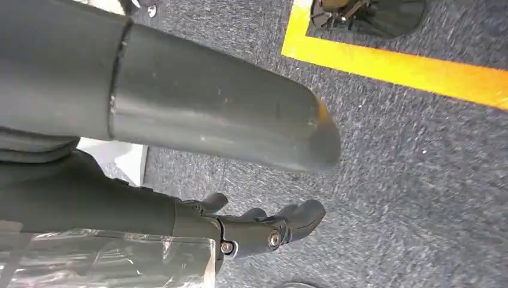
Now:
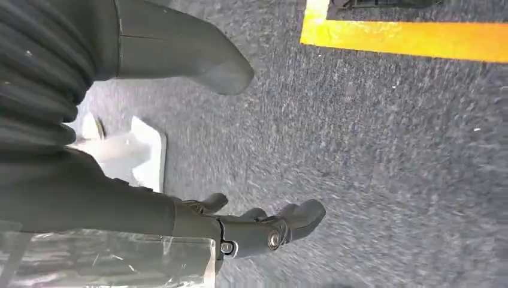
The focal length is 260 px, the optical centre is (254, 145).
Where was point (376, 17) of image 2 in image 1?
[349, 40]
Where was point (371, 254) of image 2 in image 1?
[329, 254]
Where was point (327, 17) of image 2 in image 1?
[307, 34]
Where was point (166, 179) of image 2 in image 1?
[147, 171]
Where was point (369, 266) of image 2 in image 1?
[326, 264]
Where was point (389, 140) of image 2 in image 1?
[352, 153]
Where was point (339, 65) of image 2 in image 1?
[314, 79]
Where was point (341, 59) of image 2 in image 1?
[316, 74]
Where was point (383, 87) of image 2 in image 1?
[351, 105]
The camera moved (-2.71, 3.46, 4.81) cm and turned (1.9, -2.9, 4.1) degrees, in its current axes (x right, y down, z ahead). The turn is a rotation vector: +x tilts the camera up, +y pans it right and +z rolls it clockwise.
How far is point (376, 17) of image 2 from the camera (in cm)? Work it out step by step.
Match in image 1: (349, 40)
Lens distortion: small
Without the rotation = (349, 40) rotated by (-1.9, 2.9, -4.1) degrees = (355, 41)
Parallax in y = 41 − 17 = 24 px
Pixels from centre = 41 − 145 = -104 px
Depth = (focal length × move down − pixels from centre × move ahead) ÷ parallax = (260 × 3.46 − (-104) × 4.81) ÷ 24 = (899.6 − (-500.24)) ÷ 24 = 1399.84 ÷ 24 = 58.3 cm
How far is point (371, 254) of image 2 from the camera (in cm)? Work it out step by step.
Match in image 1: (329, 254)
Lens distortion: small
Without the rotation = (329, 254) rotated by (-1.9, 2.9, -4.1) degrees = (353, 260)
Parallax in x = 353 − 371 = -18 px
Pixels from centre = 353 − 254 = 99 px
Depth = (focal length × move right − pixels from centre × move ahead) ÷ parallax = (260 × (-2.71) − 99 × 4.81) ÷ (-18) = (-704.6 − 476.19) ÷ (-18) = -1180.79 ÷ (-18) = 65.6 cm
